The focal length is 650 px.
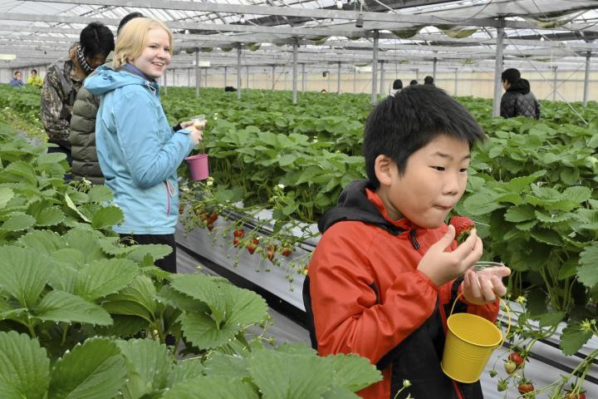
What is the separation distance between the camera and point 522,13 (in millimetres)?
10953

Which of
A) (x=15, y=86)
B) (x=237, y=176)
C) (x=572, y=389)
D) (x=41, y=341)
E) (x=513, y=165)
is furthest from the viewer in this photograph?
(x=15, y=86)

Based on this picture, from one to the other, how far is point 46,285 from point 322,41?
16.3m

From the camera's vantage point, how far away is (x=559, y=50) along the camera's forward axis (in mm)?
18406

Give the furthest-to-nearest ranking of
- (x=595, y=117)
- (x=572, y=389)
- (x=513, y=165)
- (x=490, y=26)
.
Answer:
(x=490, y=26) → (x=595, y=117) → (x=513, y=165) → (x=572, y=389)

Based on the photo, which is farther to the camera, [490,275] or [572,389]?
[572,389]

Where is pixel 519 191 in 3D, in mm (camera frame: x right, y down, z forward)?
(926, -33, 2742)

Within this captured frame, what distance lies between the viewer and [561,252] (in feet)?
9.12

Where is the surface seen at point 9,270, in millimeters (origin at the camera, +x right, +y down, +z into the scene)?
(-496, 122, 1119)

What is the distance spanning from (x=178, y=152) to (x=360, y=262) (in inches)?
68.4

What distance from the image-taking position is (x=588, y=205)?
3209mm

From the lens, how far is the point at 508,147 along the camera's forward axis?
14.2ft

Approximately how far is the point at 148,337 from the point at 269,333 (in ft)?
9.22

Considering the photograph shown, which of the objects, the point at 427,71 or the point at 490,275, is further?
the point at 427,71

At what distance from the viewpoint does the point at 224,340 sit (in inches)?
43.1

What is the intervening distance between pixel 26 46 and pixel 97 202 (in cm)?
3195

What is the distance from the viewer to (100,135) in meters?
3.13

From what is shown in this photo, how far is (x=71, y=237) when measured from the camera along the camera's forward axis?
159 cm

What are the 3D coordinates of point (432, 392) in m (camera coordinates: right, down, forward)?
(0.32, 0.46, 1.57)

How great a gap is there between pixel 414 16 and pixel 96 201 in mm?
10229

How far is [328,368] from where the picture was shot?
81 centimetres

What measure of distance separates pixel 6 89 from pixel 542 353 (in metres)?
19.3

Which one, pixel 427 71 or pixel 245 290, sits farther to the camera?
pixel 427 71
